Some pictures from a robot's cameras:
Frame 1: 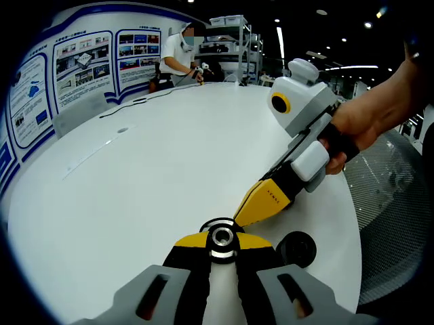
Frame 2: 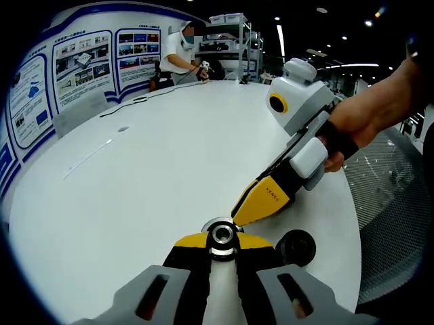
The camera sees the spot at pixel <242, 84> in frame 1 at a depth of 48.7 inches.
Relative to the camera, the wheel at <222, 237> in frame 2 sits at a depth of 4.9 inches.
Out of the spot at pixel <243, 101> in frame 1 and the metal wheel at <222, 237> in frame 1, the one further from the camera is the spot at pixel <243, 101> in frame 1.
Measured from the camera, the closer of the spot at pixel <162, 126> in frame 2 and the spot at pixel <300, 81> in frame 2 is the spot at pixel <300, 81> in frame 2.
